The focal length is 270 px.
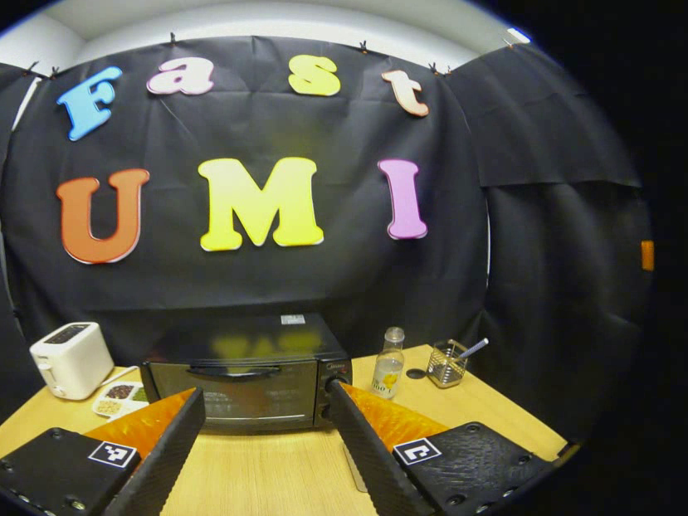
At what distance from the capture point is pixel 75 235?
17.34 inches

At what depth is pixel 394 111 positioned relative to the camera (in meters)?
0.814

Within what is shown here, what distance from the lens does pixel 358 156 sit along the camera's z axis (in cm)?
76.5

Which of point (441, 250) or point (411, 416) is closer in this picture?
point (411, 416)

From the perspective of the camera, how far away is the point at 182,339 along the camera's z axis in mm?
371

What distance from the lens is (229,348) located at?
1.188 feet

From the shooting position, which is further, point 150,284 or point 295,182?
point 295,182

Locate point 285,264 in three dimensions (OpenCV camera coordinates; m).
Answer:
(-0.157, 0.019, 0.706)

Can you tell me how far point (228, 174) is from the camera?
25.18 inches

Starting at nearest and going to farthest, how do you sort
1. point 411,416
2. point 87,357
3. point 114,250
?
point 411,416, point 87,357, point 114,250

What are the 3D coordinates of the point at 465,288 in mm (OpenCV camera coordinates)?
(482, 118, 949)

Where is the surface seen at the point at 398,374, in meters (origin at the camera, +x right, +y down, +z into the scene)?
(0.123, 0.254, 0.476)

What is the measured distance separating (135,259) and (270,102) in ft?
2.181

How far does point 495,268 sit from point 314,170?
0.803m

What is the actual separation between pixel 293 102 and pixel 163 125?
405 mm

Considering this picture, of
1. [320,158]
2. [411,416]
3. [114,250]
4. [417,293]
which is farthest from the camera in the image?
[417,293]

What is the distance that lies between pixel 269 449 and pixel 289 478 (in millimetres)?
81

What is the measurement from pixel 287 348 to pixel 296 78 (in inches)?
35.28

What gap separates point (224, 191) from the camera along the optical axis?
2.096ft

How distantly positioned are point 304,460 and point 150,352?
32.7 centimetres

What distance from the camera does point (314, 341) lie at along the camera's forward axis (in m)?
0.413

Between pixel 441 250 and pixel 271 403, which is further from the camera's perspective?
pixel 441 250

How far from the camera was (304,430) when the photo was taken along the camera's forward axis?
39.0 centimetres
